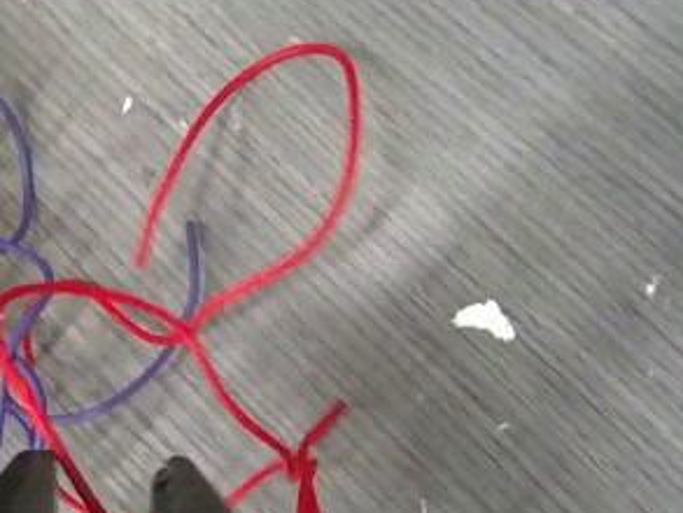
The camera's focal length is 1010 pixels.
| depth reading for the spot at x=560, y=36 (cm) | 18.8 |
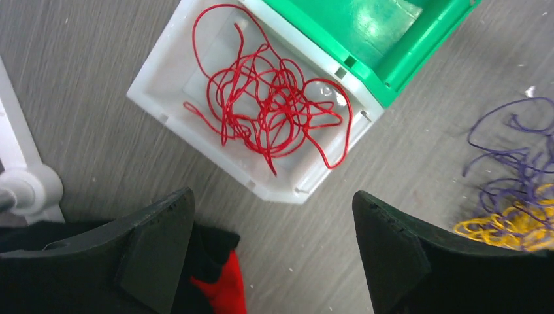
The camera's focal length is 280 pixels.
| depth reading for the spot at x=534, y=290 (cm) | 4.8 |
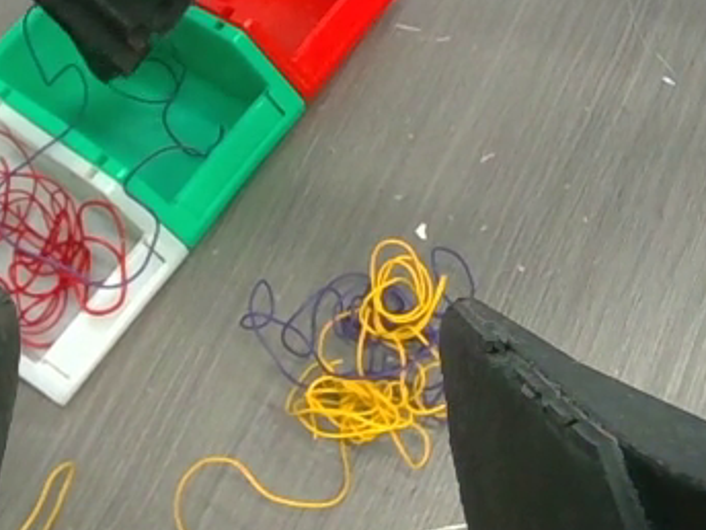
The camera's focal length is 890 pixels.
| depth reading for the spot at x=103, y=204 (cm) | 53.5 |
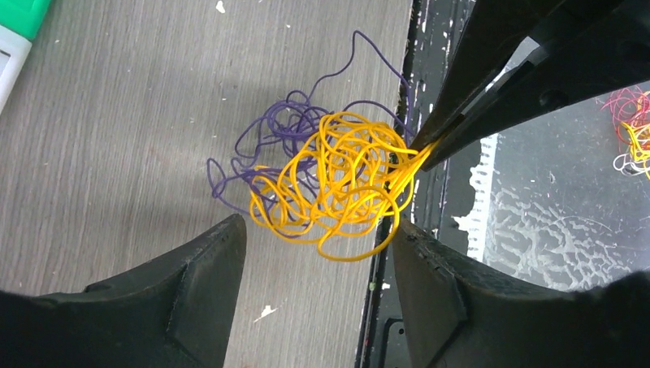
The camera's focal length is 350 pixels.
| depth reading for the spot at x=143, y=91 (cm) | 29.1 |
